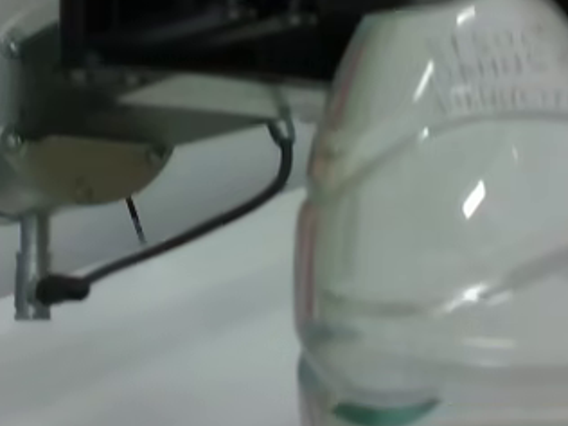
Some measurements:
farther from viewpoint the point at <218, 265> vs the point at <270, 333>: The point at <218, 265>.
